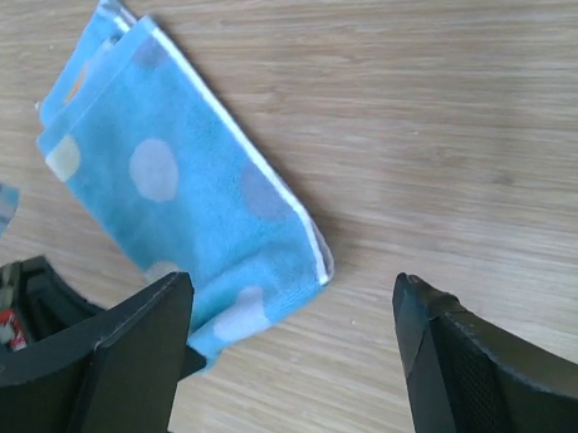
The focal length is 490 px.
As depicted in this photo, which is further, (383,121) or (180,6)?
(180,6)

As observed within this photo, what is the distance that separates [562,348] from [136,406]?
22.2cm

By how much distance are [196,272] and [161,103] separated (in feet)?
0.387

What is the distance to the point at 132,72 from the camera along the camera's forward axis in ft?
1.113

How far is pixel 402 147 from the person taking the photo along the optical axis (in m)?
0.265

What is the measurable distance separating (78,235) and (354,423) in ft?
0.905

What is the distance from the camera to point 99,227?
0.409m

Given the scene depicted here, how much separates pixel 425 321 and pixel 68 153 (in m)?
0.356

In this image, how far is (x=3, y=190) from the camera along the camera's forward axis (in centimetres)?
24.2

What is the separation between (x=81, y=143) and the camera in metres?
0.383

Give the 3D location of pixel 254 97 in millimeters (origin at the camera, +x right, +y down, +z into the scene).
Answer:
(-21, -74, 306)

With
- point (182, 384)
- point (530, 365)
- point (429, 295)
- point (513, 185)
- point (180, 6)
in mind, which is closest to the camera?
point (530, 365)

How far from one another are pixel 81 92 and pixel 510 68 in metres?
0.298

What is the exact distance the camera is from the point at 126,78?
13.52 inches

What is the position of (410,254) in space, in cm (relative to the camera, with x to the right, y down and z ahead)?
(6.8, 2.1, 27.5)

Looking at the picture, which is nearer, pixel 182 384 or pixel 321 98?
pixel 321 98

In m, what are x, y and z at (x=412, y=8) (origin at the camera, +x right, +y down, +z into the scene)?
(0.063, -0.106, 0.248)

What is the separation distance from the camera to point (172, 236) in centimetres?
35.3

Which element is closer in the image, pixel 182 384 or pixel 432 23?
pixel 432 23

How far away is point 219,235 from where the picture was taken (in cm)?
32.7

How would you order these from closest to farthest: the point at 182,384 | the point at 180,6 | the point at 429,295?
the point at 429,295 < the point at 180,6 < the point at 182,384

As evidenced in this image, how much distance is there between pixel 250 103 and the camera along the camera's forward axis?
309 mm

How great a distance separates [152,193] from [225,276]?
0.286ft
